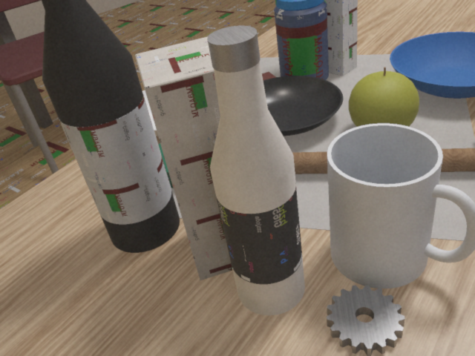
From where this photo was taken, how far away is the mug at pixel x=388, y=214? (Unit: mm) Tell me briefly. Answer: It's 346 mm away.
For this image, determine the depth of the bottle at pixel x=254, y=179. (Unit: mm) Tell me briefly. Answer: 308 mm.
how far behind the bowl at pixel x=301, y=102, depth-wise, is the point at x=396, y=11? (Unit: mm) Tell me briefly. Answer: The point at x=396, y=11 is 241 mm farther back.
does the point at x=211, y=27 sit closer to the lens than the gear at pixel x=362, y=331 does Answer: no
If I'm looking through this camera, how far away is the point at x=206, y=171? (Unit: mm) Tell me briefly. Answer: 366 mm from the camera.
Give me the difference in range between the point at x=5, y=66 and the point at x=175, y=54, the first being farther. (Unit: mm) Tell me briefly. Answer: 1337 mm.
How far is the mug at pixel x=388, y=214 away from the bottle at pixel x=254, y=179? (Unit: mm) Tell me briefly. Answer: That's roughly 111 mm.
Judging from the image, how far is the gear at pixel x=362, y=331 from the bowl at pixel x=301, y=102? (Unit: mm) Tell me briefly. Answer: Approximately 379 mm.
